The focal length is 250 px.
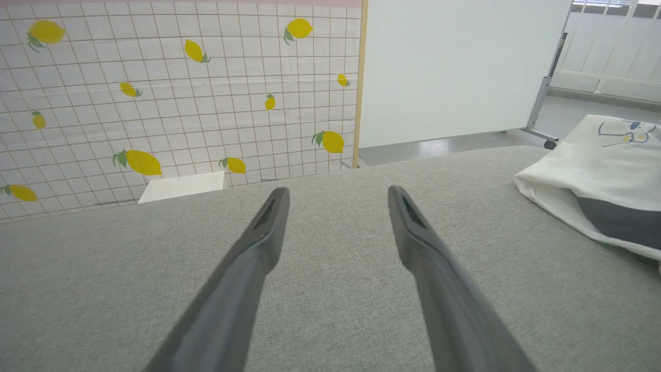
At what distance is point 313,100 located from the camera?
2.692ft

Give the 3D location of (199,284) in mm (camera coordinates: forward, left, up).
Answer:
(218, 112, -93)

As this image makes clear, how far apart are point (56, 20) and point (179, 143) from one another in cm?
38.2

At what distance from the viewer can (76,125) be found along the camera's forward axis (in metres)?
0.66

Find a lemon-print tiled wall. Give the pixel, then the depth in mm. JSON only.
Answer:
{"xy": [175, 93], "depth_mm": 693}

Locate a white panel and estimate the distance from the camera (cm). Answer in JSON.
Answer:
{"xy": [454, 67], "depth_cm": 110.5}

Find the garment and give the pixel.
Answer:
(603, 171)

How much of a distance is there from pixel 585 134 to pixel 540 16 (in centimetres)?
120.1

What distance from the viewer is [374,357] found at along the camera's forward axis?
168 millimetres

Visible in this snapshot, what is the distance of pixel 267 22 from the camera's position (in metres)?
0.68

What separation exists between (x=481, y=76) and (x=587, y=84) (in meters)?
2.21

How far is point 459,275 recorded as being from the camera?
0.244 feet

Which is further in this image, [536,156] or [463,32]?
[463,32]

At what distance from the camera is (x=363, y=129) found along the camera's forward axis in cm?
111.6

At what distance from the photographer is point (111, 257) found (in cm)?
24.6

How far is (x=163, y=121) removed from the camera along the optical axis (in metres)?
0.72

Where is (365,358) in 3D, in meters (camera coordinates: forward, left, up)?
(0.167, -0.025, -0.121)

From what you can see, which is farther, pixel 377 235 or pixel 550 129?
pixel 550 129

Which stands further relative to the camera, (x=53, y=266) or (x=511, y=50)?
(x=511, y=50)

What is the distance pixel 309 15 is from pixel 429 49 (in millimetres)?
574
